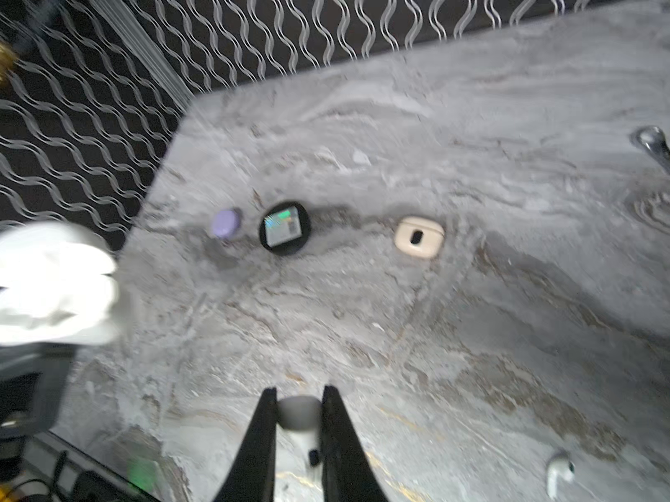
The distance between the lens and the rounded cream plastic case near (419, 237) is 14.1 inches.
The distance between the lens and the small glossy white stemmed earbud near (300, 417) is 2.9 inches.
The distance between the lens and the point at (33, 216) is 17.0 inches.
